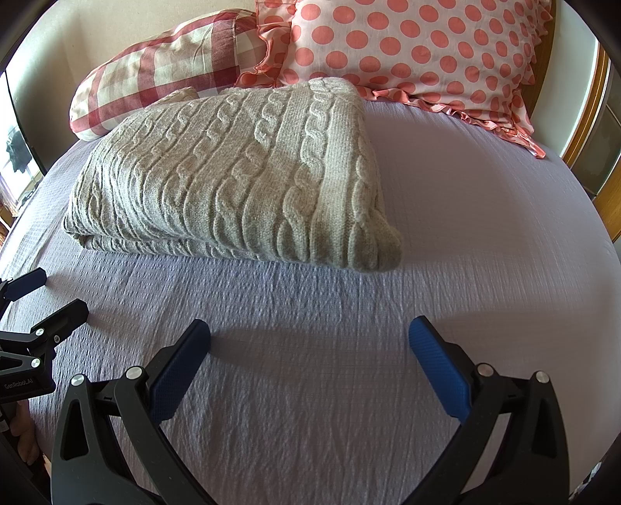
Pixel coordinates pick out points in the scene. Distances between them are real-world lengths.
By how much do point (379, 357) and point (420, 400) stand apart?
0.030 meters

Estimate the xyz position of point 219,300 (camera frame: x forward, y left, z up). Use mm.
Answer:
(113, 46, -24)

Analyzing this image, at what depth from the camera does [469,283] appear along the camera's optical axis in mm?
116

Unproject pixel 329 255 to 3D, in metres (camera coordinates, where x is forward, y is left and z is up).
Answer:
(0.091, -0.007, -0.001)

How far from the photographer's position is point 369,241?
85 mm

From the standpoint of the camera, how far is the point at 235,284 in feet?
0.391

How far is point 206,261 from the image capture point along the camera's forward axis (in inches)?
5.03

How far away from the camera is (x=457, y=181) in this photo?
6.84 inches

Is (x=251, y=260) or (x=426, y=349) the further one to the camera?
(x=251, y=260)

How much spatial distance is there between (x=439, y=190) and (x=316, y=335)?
14.6 centimetres

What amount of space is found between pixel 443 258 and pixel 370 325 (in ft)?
0.210

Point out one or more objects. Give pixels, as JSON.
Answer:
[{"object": "polka-dot pillow", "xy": [419, 51]}, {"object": "folded grey cable-knit sweater", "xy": [241, 175]}]

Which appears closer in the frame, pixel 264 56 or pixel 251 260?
pixel 251 260

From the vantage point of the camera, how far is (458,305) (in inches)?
4.30

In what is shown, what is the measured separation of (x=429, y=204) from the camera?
0.509 ft

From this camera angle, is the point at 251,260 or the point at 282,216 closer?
the point at 282,216

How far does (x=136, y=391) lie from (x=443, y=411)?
122 millimetres

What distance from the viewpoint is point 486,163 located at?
7.87 inches
